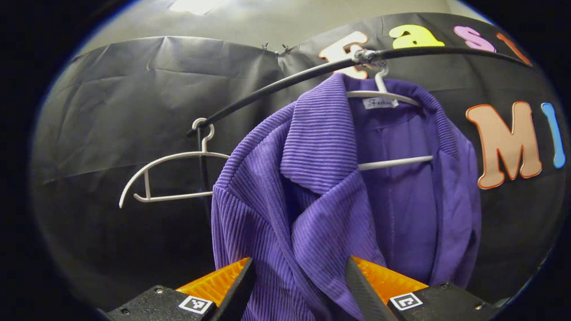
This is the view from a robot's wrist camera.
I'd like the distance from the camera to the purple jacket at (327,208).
4.5 in.

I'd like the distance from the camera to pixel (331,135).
5.2 in.

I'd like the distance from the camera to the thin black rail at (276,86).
10.3 in.

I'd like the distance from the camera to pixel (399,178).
7.3 in.

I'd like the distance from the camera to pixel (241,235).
5.0 in.

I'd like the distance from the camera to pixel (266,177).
5.1 in.

